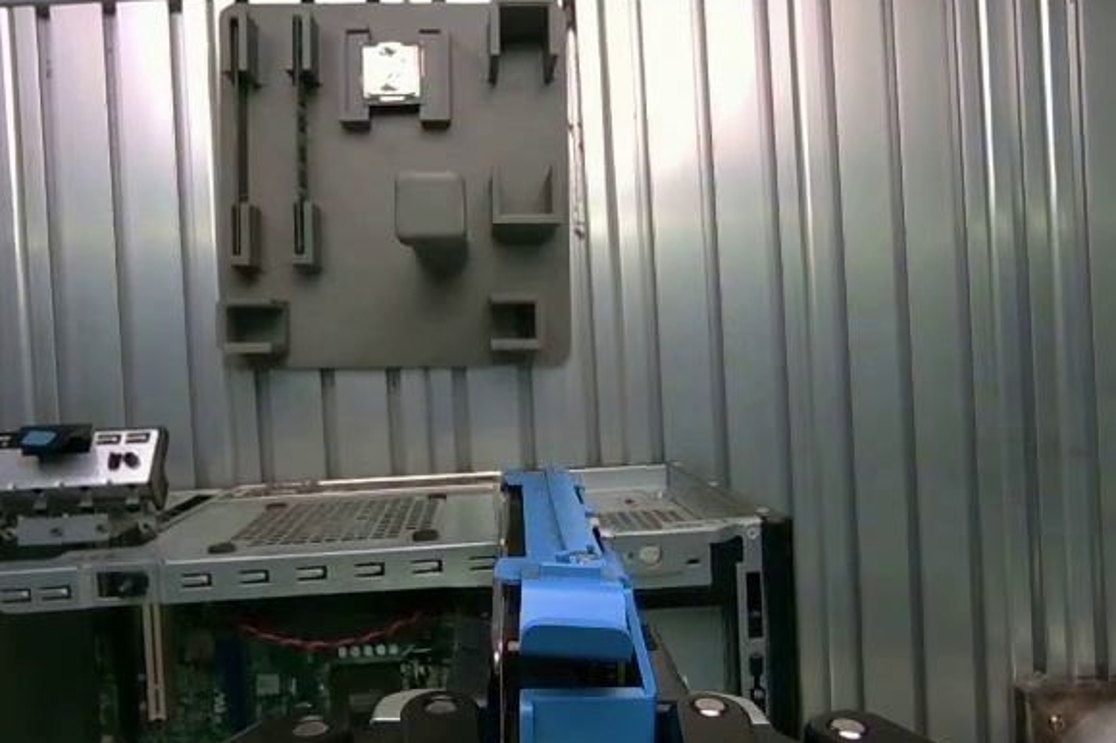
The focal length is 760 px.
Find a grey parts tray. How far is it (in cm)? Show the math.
Location: (395, 133)
Opposite edges: (389, 4), (395, 366)
Size in the image = √((395 − 389)² + (366 − 4)²) = 362 px
True size ≈ 21.7 cm
Distance from the camera = focal length × true size / size in the image = 760 × 21.7 / 362 = 45.6 cm
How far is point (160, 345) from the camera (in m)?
0.461
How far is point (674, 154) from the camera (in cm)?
47.1
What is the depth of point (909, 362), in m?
0.476
